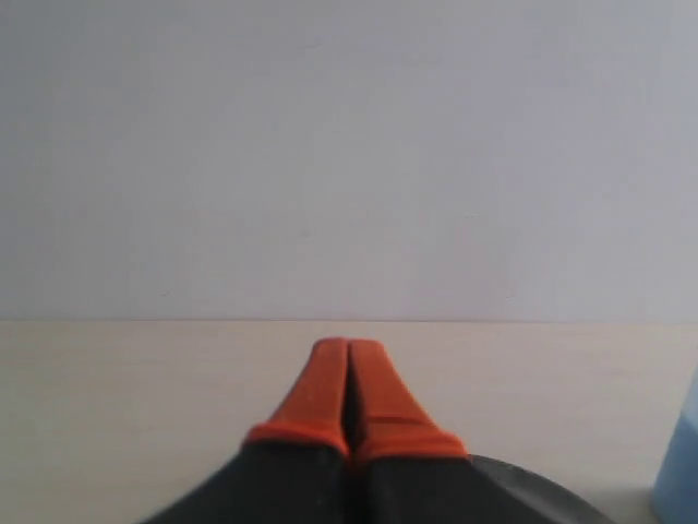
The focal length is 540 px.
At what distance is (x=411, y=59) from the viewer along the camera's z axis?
2.093ft

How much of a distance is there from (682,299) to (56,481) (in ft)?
2.877

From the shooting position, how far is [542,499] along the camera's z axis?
0.439 metres

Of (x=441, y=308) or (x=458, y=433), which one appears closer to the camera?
(x=458, y=433)

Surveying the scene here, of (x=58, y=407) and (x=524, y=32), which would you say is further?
(x=524, y=32)

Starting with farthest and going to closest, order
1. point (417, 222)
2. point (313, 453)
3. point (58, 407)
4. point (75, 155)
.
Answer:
point (417, 222) > point (75, 155) > point (58, 407) > point (313, 453)

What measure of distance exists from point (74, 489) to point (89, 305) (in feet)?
0.942

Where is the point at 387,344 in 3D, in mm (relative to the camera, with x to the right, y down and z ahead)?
(51, 137, 685)

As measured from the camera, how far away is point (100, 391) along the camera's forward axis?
1.764 ft

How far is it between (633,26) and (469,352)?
0.450m

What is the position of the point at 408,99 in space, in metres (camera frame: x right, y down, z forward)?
(0.074, -0.168, 0.657)

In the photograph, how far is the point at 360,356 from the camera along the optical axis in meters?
0.107

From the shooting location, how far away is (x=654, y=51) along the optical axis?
2.246ft

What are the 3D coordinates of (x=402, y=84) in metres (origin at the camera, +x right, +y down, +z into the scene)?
(0.067, -0.184, 0.648)

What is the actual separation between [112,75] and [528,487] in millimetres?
571

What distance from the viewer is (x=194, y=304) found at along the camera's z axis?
0.689m

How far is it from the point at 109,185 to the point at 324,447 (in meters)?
0.614

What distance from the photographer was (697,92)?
72.5cm

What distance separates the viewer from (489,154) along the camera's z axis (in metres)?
0.706

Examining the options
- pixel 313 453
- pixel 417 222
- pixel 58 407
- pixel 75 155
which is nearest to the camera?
pixel 313 453

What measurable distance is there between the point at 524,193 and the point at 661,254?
10.24 inches

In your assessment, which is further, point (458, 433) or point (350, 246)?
point (350, 246)

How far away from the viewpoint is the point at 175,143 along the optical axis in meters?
0.619
